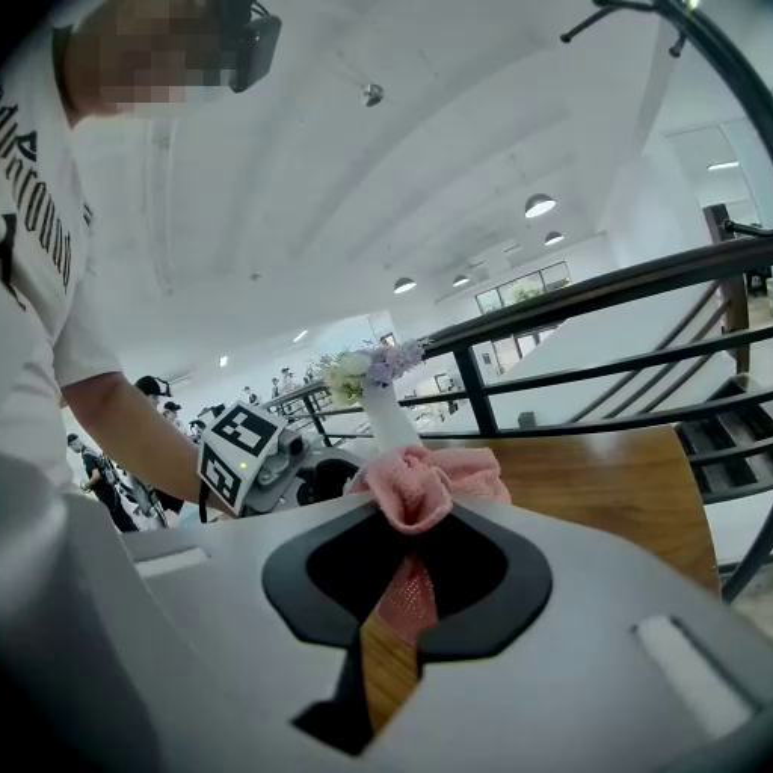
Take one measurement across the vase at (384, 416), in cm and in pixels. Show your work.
Actual span ≈ 6.7 cm
Edge pixels: (369, 422), (403, 410)
Span in the image = √((403 − 369)² + (422 − 410)²) = 36 px
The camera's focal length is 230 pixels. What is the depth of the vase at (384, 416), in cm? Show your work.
Depth = focal length × actual span / span in the image = 230 × 6.7 / 36 = 42.8 cm
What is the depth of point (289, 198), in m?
2.391
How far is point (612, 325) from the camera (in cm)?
157.6
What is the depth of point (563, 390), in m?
1.949
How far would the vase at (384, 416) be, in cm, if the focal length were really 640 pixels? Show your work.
Depth = focal length × actual span / span in the image = 640 × 6.7 / 36 = 119.1 cm
